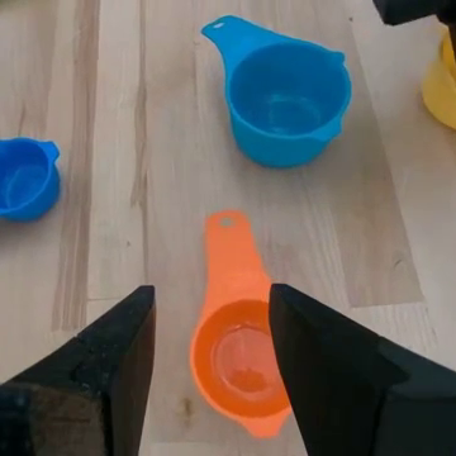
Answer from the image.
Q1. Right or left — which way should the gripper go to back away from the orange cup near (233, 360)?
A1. Left.

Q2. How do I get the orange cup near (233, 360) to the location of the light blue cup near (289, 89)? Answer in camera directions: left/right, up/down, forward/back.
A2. Right by 5.2 cm, up by 19.6 cm, forward by 5.4 cm.

